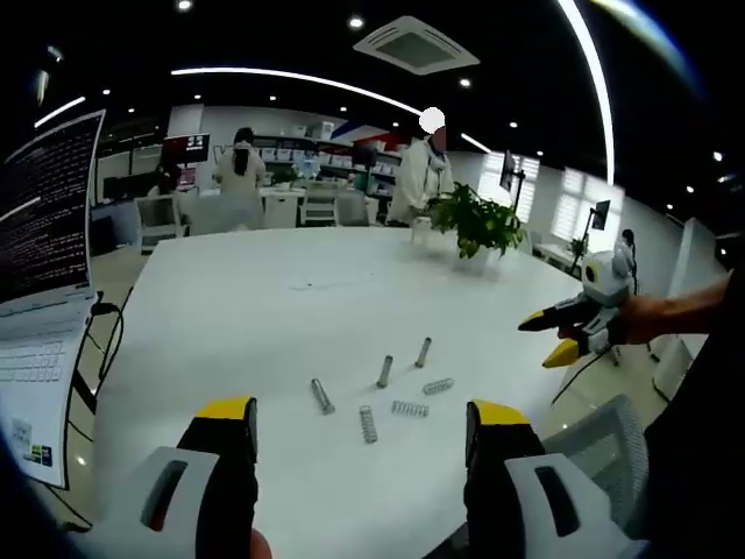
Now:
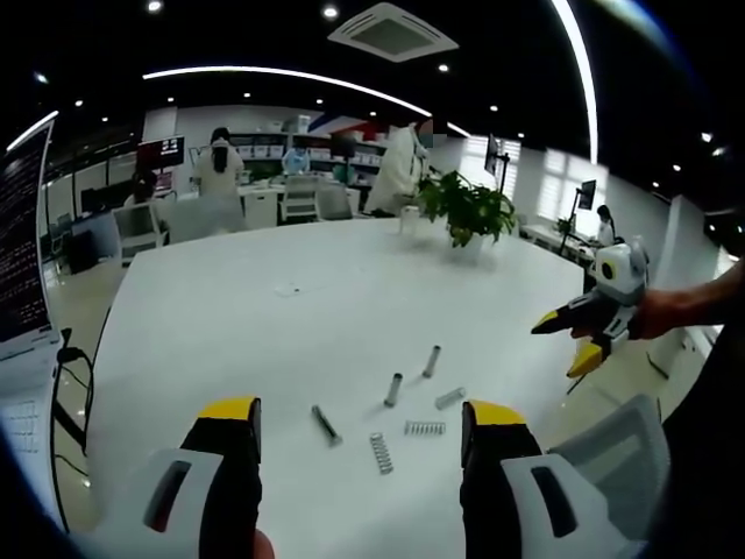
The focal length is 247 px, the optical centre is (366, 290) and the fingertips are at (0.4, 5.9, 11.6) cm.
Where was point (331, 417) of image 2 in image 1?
[327, 390]
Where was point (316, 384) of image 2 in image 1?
[316, 364]
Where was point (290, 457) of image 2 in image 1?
[286, 420]
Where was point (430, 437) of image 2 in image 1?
[414, 417]
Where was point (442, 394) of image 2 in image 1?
[431, 382]
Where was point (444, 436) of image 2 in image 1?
[427, 417]
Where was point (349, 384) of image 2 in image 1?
[347, 365]
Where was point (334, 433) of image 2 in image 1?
[328, 403]
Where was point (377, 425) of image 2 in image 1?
[367, 401]
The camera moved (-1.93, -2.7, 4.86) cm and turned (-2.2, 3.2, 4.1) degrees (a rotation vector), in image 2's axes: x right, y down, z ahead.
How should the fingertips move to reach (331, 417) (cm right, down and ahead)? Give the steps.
In image 1: (327, 390)
Lens distortion: too large to triangulate
Depth by eye: about 28.3 cm
Right of the camera: about -4.5 cm
Down from the camera: about 16.2 cm
Offset = (right, down, depth) - fingertips = (-4.5, 16.2, 28.3) - (0.4, 5.9, 11.6) = (-4.9, 10.3, 16.7) cm
Between the fingers? no
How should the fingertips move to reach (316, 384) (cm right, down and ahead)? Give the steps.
In image 1: (316, 364)
Lens distortion: too large to triangulate
Depth by eye: about 32.8 cm
Right of the camera: about -7.1 cm
Down from the camera: about 13.4 cm
Offset = (right, down, depth) - fingertips = (-7.1, 13.4, 32.8) - (0.4, 5.9, 11.6) = (-7.5, 7.5, 21.2) cm
Between the fingers? no
